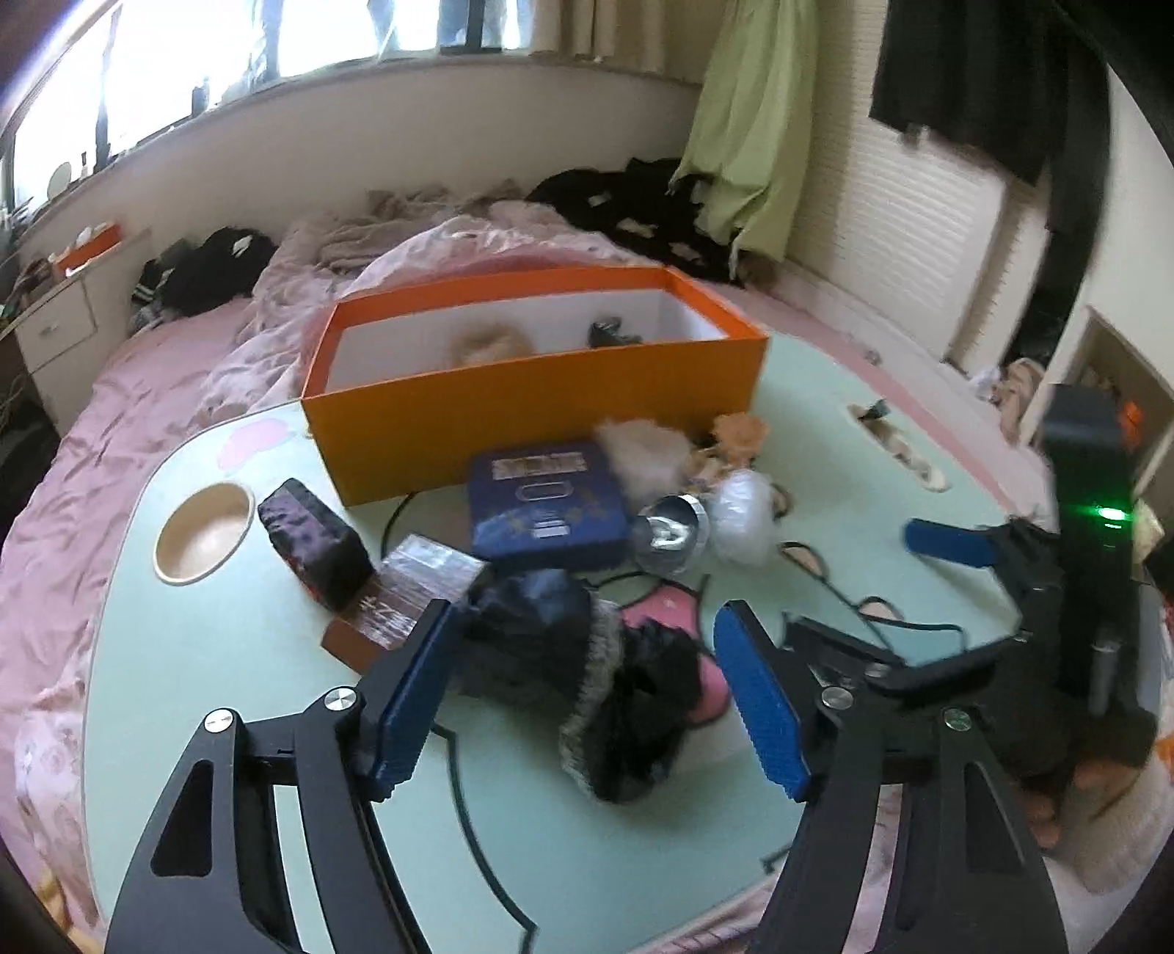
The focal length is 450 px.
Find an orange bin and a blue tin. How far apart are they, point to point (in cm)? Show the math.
Orange bin: pixel (529, 382), depth ≈ 19.3 cm
Blue tin: pixel (547, 507), depth ≈ 18.6 cm
Difference in the image plane ≈ 5.5 cm
Depth difference = 19.3 − 18.6 = 0.7 cm
Straight-line distance = √(difference in the image plane² + depth difference²) = √(5.5² + 0.7²) = 5.5 cm
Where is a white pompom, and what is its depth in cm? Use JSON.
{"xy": [646, 456], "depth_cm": 20.3}
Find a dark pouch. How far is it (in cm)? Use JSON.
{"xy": [314, 544], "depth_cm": 14.4}
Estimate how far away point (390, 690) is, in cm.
7.5
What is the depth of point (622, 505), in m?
0.19
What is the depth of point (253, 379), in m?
0.45
